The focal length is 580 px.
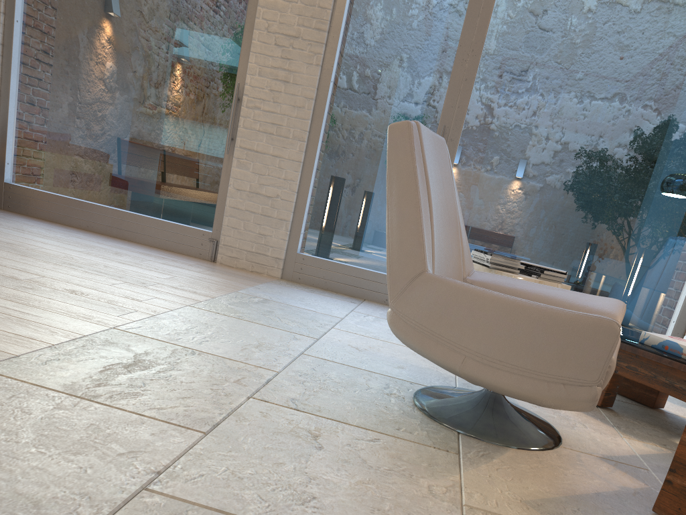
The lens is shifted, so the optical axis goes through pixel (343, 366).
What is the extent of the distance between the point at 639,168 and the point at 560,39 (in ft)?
3.38

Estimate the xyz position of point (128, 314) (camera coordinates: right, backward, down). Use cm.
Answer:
(-95, -258, -23)

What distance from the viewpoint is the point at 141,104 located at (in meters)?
4.57

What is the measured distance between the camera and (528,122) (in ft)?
13.5

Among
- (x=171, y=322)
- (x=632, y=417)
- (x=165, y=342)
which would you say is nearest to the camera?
(x=165, y=342)

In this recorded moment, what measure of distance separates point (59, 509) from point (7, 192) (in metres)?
4.72

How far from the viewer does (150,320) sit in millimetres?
2551

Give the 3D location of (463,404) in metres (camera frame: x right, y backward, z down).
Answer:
(0.45, -2.19, 0.14)

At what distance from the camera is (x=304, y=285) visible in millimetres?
4567

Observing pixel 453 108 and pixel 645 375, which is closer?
pixel 645 375

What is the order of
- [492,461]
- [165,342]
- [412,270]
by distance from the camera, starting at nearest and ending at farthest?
[492,461]
[412,270]
[165,342]

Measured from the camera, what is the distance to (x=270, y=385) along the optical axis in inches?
81.5

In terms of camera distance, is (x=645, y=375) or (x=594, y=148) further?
(x=594, y=148)

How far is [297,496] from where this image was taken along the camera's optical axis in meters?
1.35

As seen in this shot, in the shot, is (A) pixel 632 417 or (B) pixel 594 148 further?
(B) pixel 594 148

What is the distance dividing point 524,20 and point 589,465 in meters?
3.37

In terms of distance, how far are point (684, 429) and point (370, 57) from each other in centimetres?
359

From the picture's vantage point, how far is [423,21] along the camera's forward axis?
4.10m

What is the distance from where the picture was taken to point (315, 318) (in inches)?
135

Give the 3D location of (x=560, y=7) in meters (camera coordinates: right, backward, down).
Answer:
(1.46, -3.93, -2.42)

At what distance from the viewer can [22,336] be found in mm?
1988

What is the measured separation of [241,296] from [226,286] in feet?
0.88

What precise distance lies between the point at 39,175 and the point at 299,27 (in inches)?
96.8
